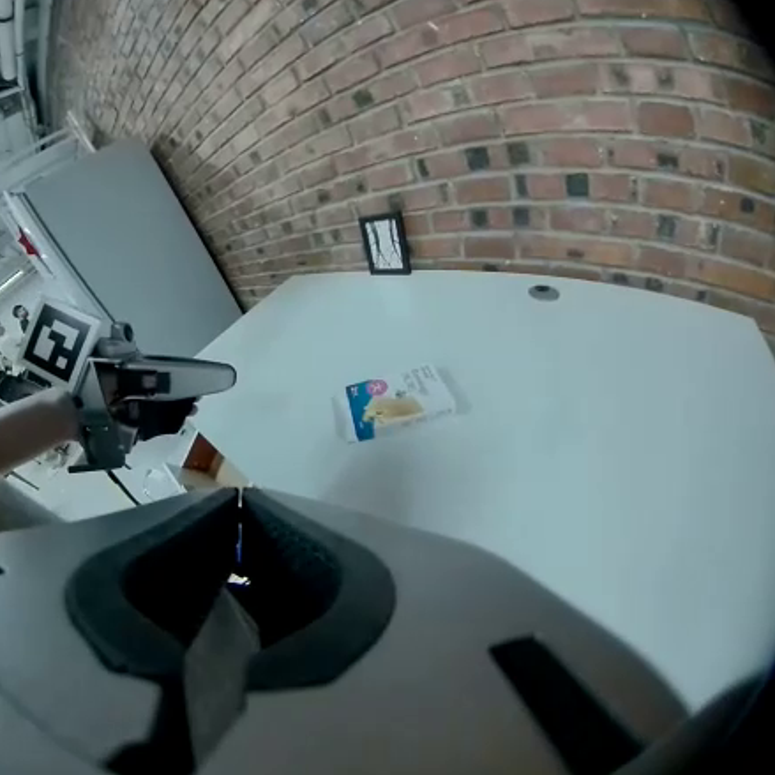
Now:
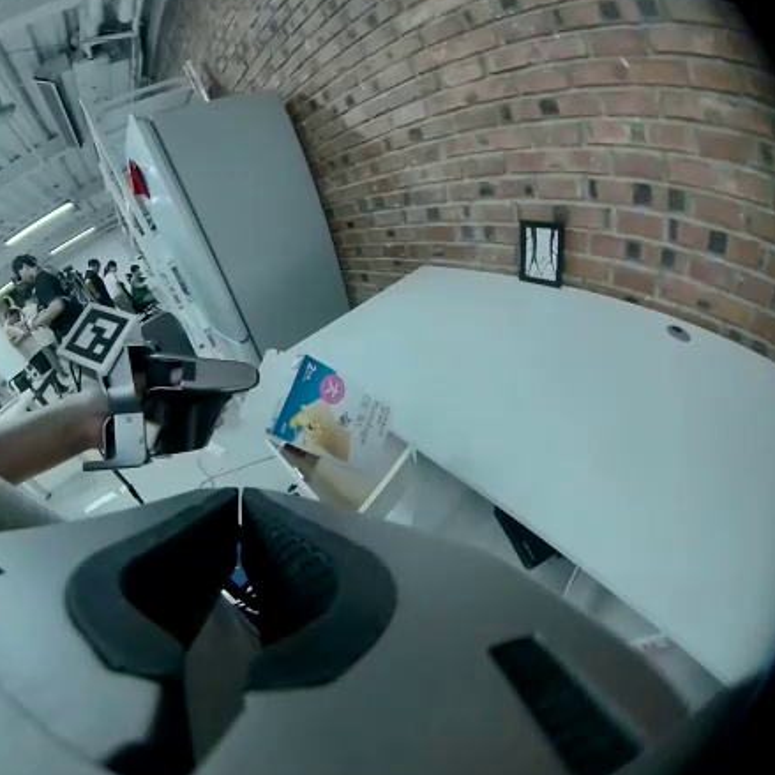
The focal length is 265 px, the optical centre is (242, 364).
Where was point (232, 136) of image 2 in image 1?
[100, 190]
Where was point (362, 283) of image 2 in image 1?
[252, 297]
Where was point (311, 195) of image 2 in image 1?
[188, 227]
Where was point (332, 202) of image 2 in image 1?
[209, 229]
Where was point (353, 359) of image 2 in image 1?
hidden
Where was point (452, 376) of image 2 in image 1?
[277, 389]
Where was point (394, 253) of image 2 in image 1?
[268, 268]
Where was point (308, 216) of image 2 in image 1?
[186, 247]
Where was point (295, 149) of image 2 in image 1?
[164, 187]
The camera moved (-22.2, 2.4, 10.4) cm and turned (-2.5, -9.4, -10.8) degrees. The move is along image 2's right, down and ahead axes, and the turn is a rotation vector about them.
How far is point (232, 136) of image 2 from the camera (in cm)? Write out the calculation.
Match in image 1: (100, 190)
Lens distortion: too large to triangulate
Depth by eye ≈ 75.2 cm
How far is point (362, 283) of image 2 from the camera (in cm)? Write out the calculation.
Match in image 1: (252, 297)
Lens distortion: too large to triangulate
Depth by eye ≈ 110.9 cm
